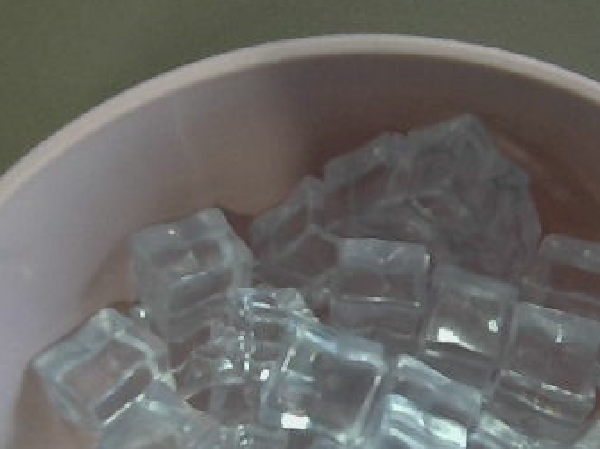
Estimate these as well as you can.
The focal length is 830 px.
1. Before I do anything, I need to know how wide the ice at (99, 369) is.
about 2.9 cm
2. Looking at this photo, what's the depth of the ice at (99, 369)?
about 20.1 cm
